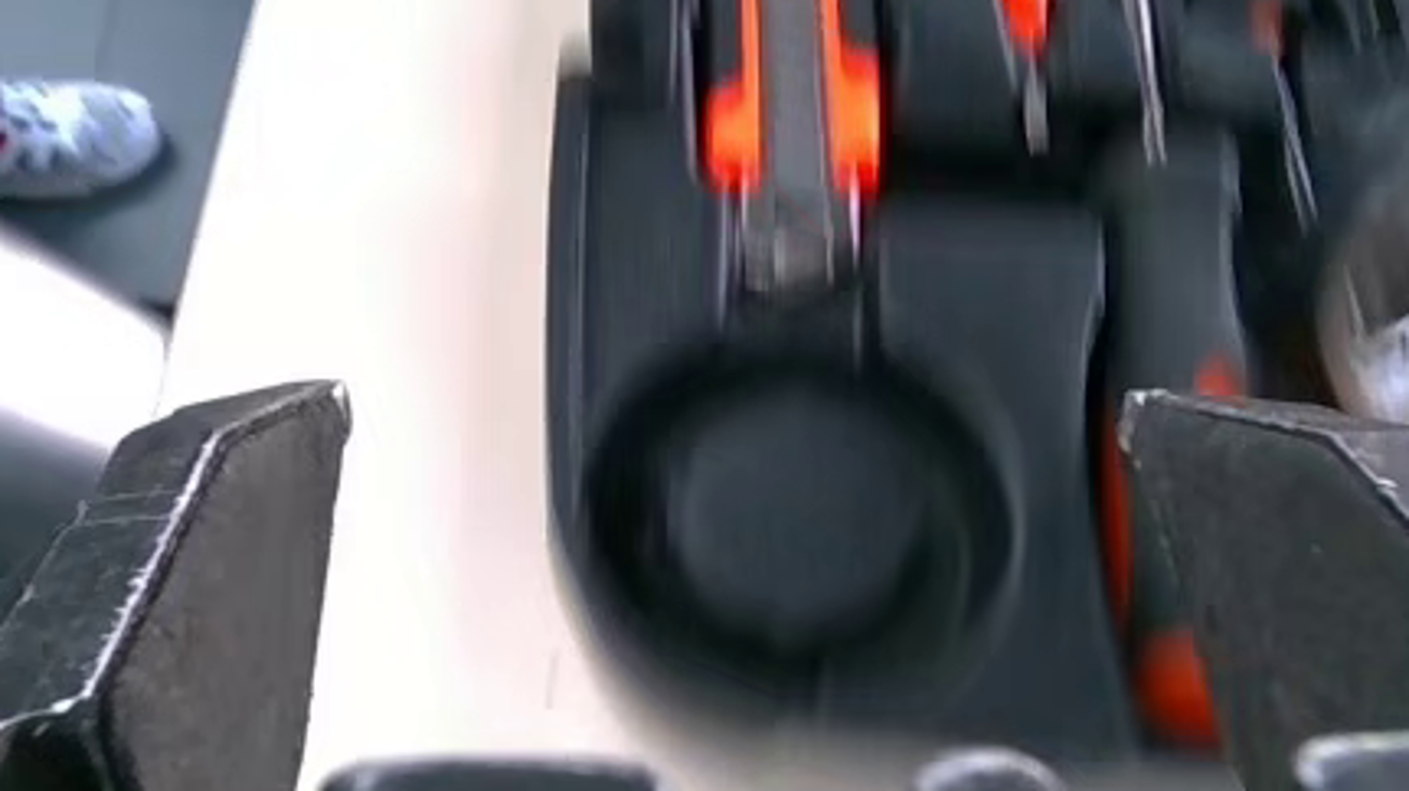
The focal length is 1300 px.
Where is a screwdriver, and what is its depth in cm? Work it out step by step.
Pixel: (1175, 331)
Opposite edges: (1110, 263), (1234, 262)
Apparent span = sqrt((1234 - 1110)^2 + (263 - 262)^2) = 124 px
Real span: about 1.9 cm
Depth = focal length * real span / apparent span = 1300 * 1.9 / 124 = 19.9 cm
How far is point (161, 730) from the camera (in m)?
0.063
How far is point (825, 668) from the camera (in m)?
0.167
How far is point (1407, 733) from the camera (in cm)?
6.9
